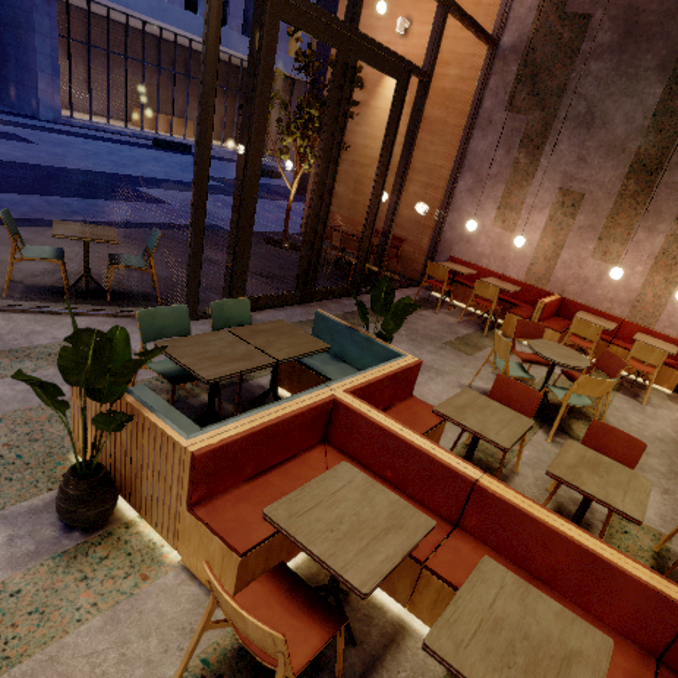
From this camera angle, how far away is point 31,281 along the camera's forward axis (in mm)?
6064

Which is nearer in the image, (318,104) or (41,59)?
(318,104)

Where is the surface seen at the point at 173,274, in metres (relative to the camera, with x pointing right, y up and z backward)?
(-2.46, 0.93, -7.44)

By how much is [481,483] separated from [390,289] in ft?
7.07

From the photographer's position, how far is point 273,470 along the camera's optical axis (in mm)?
2990

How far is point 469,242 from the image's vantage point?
32.1 ft

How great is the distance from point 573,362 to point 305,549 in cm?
439

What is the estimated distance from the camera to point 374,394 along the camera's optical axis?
374 cm

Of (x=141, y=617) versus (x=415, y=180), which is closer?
(x=141, y=617)

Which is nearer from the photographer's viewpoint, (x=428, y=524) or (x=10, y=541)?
(x=428, y=524)

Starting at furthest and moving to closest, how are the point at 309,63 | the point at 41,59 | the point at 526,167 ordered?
the point at 41,59 → the point at 309,63 → the point at 526,167

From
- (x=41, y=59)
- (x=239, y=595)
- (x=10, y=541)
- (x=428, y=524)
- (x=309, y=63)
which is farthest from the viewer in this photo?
(x=41, y=59)

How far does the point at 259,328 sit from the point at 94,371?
1891mm

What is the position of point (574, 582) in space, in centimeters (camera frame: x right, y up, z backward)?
(130, -134, -238)

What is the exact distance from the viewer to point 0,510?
9.44ft

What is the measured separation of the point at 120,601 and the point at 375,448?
65.7 inches

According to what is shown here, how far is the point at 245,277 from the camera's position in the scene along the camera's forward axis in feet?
21.1

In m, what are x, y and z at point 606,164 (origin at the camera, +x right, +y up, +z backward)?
(4.65, 2.98, -7.99)

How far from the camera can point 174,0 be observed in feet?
91.8

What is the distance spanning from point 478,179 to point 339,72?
4.24 m

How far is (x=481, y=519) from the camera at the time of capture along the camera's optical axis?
269cm

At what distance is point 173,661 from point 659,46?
9881 millimetres

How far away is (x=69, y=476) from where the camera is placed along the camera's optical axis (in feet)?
9.00
